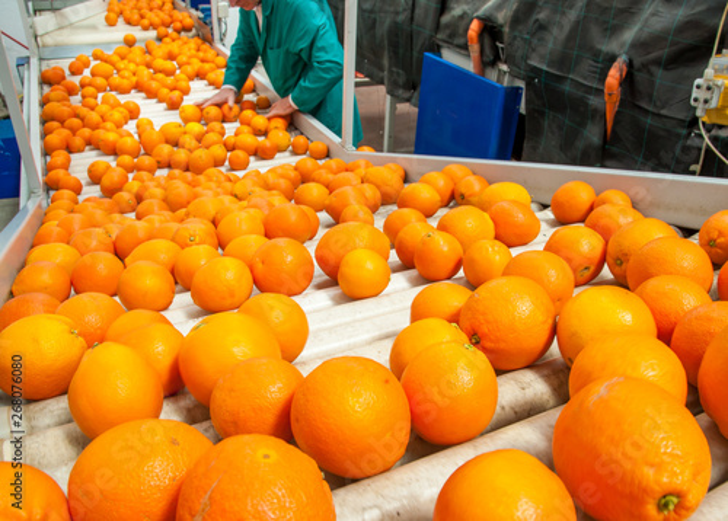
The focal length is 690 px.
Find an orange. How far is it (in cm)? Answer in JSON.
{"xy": [351, 416], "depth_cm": 44.6}
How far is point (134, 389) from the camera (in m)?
0.49
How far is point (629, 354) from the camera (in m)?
0.47
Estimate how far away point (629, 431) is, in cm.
42.3
